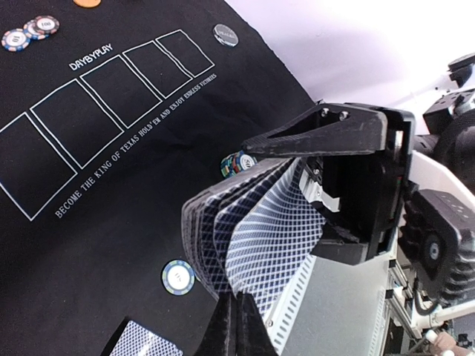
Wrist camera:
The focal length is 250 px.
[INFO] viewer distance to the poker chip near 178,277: 25.9 cm
